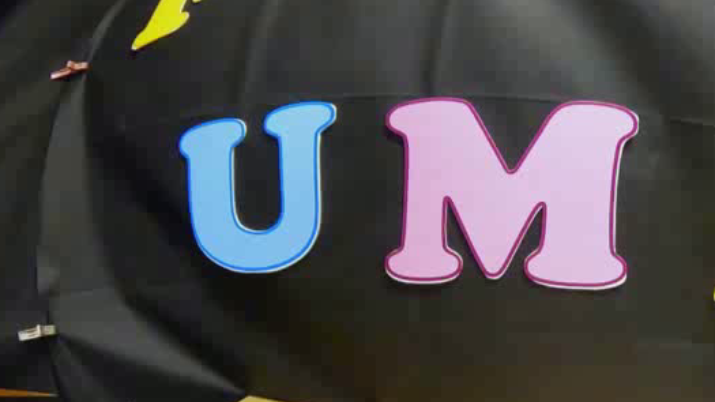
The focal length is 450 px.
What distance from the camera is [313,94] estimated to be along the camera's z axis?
710 mm

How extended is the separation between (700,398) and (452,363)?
1.400 ft

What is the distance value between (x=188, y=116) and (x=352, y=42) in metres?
0.32

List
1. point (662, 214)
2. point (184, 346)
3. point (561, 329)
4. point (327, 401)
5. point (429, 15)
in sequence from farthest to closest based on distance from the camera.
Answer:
1. point (184, 346)
2. point (327, 401)
3. point (429, 15)
4. point (561, 329)
5. point (662, 214)

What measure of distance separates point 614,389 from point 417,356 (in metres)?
0.33

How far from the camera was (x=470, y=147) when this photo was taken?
0.61m

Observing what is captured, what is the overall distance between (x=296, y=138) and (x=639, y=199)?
0.52 meters

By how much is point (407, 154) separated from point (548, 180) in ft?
0.68

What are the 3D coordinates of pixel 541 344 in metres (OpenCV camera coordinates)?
(0.272, 0.241, 0.579)

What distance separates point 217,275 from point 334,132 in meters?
0.37

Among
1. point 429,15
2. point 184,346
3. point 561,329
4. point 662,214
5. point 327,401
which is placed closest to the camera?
point 662,214

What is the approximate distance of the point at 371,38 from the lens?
67.9 centimetres

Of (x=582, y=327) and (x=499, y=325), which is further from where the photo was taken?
(x=499, y=325)

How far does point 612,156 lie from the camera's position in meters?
0.53

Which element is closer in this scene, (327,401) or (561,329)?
(561,329)

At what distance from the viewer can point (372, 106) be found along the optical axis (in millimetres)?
671

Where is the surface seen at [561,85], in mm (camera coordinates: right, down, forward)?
(264, -201, 561)

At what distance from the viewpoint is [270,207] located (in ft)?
2.38

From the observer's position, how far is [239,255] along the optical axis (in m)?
0.76

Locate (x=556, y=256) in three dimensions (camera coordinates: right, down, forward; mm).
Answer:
(277, 84, 563)

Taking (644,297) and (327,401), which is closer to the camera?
(644,297)

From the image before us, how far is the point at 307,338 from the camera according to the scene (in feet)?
2.52

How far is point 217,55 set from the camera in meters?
0.74
